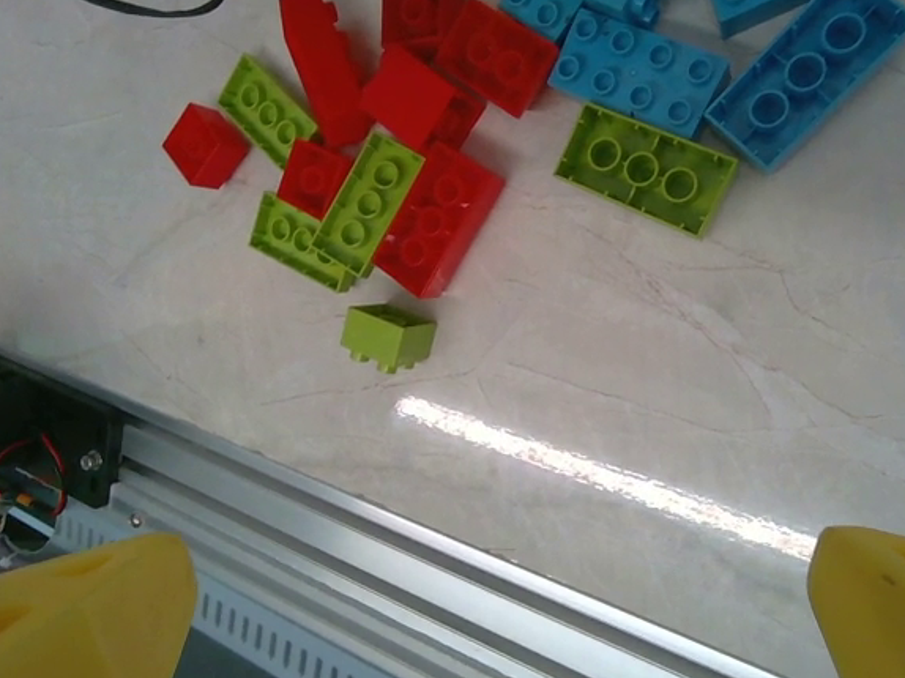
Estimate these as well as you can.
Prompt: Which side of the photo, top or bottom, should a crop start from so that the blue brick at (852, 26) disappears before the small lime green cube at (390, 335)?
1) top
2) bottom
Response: 1)

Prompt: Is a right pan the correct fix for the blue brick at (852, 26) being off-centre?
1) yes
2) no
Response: 1)

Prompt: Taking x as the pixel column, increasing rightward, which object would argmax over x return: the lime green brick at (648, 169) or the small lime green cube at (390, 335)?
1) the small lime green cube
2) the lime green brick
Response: 2)

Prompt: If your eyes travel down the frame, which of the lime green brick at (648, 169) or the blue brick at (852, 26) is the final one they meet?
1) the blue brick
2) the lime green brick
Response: 2)

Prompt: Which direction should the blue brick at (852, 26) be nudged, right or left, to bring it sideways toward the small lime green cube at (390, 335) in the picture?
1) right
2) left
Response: 2)

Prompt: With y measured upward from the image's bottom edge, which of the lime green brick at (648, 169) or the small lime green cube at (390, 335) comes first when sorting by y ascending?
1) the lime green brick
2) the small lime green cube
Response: 2)

